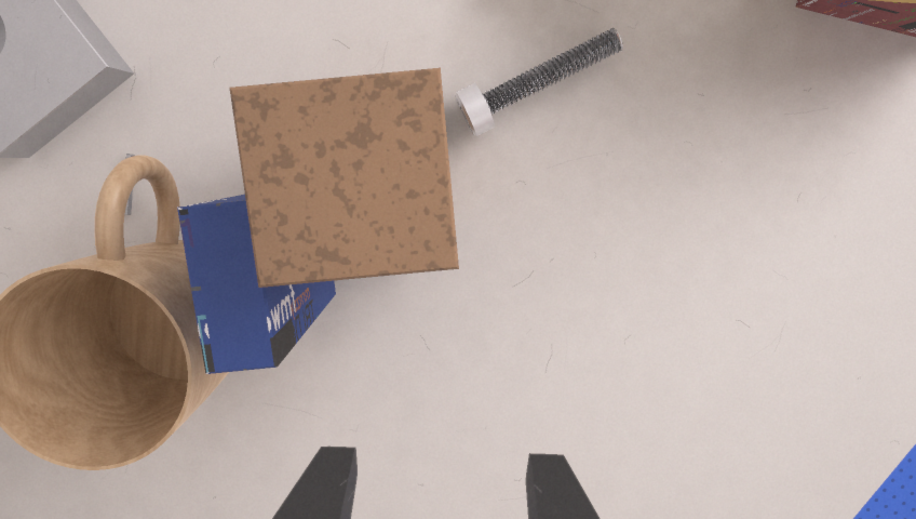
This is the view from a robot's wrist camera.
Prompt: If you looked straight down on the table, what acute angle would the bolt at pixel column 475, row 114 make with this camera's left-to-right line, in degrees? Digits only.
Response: 26

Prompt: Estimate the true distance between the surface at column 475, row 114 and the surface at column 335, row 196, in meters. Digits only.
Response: 0.137

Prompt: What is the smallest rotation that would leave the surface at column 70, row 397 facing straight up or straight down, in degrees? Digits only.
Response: 89

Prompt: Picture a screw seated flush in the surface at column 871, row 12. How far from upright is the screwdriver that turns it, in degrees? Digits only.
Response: 90

